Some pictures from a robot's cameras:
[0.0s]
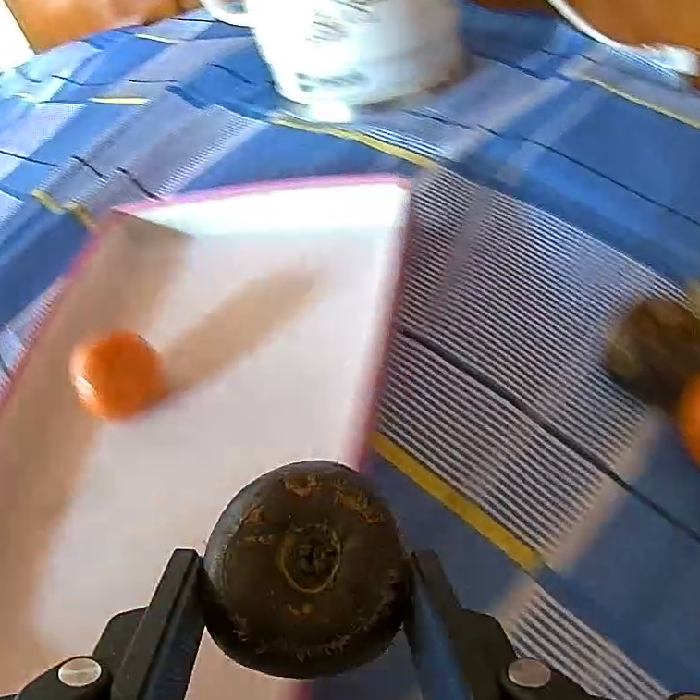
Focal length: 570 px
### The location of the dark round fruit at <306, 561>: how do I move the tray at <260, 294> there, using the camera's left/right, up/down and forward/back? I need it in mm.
right 22; down 88; back 177

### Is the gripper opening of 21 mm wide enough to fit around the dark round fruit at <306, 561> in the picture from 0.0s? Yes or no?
No

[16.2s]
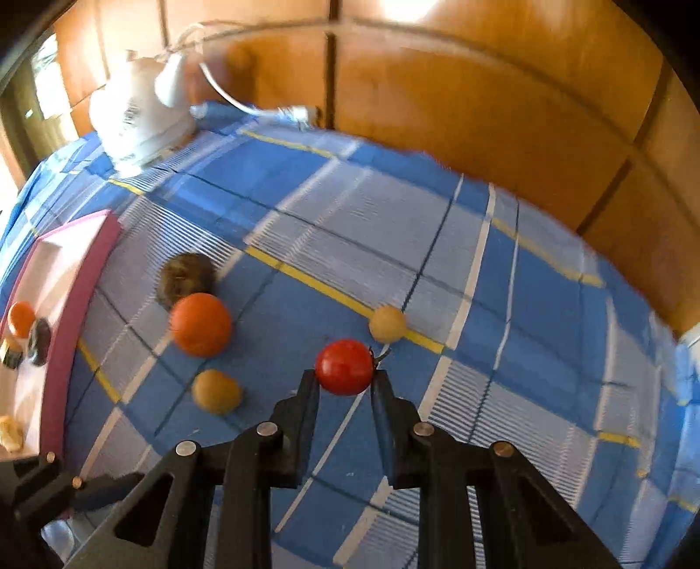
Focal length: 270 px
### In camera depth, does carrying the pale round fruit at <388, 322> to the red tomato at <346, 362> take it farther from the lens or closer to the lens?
closer

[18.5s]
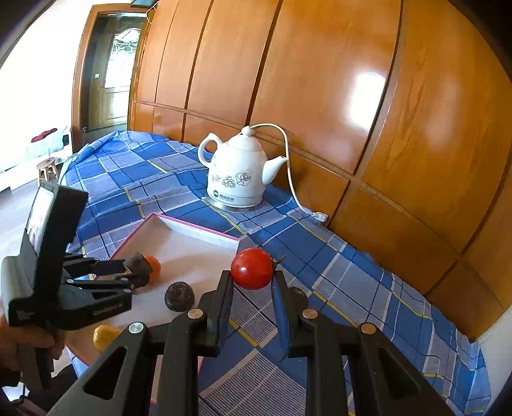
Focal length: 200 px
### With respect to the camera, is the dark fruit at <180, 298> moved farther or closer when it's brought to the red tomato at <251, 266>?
closer

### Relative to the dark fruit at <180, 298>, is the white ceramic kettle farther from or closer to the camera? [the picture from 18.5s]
farther

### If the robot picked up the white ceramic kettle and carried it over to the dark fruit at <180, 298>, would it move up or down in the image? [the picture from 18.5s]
down

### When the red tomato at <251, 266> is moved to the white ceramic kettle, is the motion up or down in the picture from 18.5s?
up

